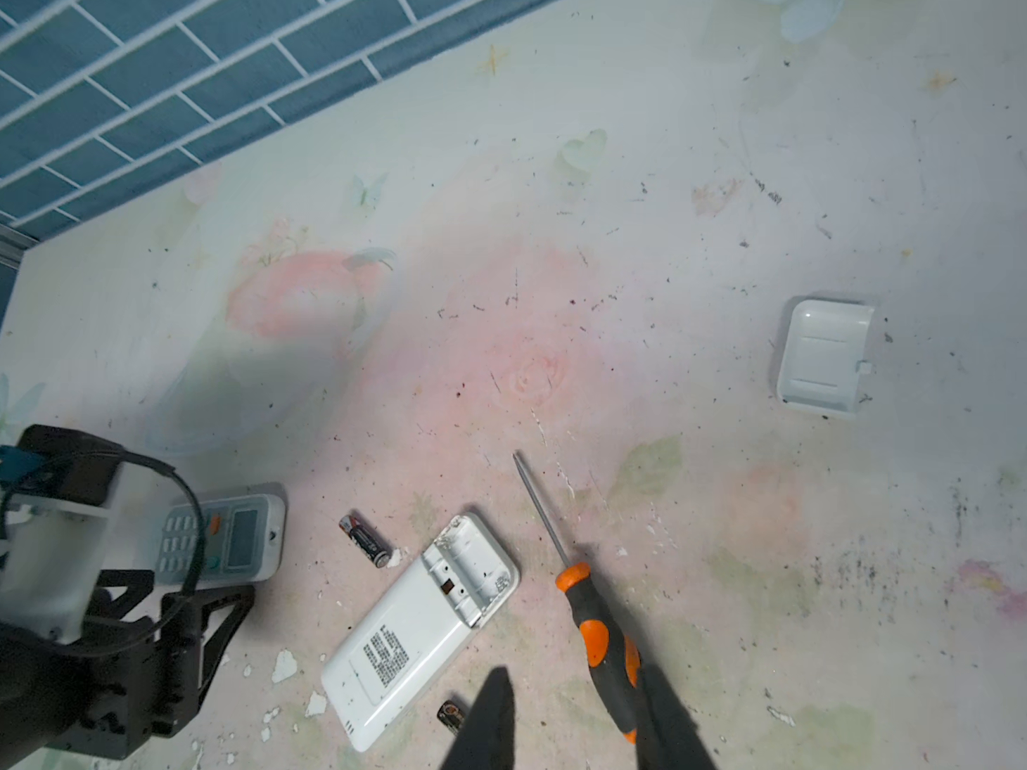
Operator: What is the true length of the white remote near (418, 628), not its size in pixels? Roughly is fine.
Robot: 13 cm.
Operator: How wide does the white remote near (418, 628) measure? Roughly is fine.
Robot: 5 cm.
